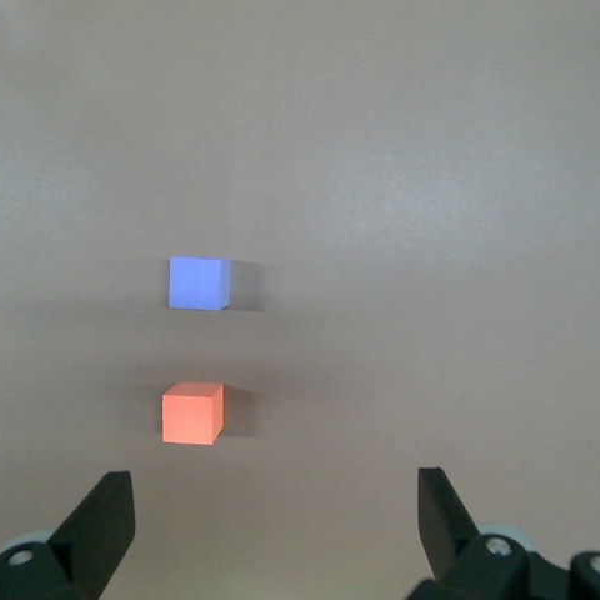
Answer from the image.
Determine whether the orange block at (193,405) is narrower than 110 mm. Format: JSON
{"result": true}
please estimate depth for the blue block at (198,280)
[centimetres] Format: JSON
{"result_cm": 56.5}
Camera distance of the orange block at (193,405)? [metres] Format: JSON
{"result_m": 0.586}
